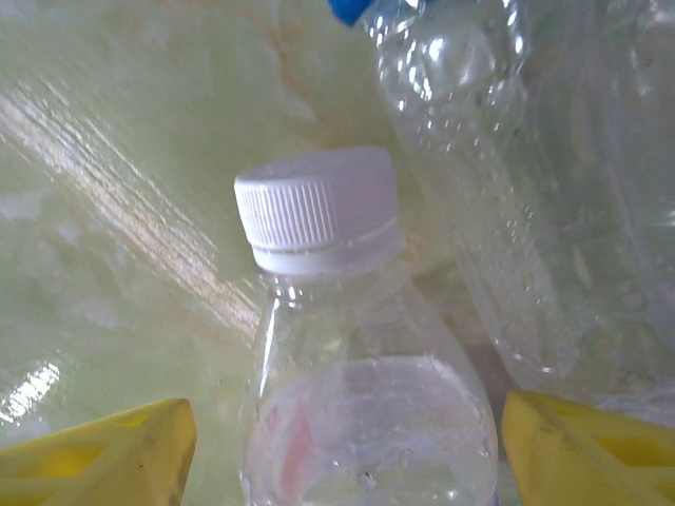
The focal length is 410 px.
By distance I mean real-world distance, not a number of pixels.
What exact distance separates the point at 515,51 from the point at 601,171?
0.043 metres

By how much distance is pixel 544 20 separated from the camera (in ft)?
0.334

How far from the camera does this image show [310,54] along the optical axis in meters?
0.104

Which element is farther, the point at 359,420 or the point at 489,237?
the point at 489,237

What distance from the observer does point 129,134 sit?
4.35 inches

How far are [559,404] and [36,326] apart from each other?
15.1 centimetres

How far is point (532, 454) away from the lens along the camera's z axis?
0.080 meters

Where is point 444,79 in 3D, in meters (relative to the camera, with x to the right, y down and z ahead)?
(0.027, -0.045, 0.107)

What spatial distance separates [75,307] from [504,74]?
14.4 cm

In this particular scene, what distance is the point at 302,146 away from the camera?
4.43 inches

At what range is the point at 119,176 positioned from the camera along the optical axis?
11.5 centimetres

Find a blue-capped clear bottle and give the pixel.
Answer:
(476, 158)

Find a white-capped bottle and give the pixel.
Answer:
[338,348]

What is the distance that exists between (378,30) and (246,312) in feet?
0.293

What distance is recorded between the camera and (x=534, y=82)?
0.352 feet

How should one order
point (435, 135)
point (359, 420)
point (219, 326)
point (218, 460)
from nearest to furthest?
point (359, 420) → point (435, 135) → point (219, 326) → point (218, 460)

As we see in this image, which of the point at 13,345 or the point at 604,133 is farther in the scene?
the point at 13,345

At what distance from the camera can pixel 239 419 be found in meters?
0.146

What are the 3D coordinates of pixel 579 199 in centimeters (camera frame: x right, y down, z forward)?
(7.0, -1.6, 11.9)
